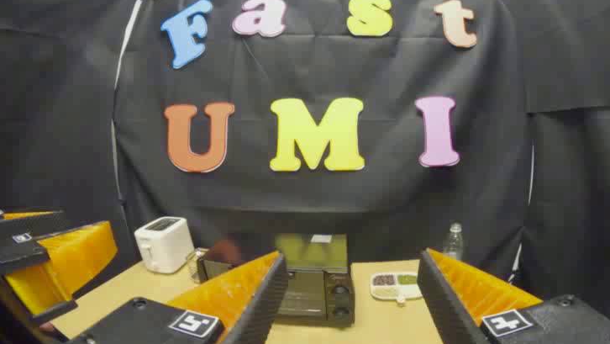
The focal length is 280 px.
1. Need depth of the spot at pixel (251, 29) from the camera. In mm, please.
It's 982 mm away.
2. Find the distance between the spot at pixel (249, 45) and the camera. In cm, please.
The depth is 99.3 cm.
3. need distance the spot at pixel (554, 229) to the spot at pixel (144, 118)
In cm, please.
Roughly 172.1 cm.
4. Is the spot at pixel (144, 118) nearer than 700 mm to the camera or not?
No
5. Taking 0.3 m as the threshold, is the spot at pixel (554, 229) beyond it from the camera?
Yes
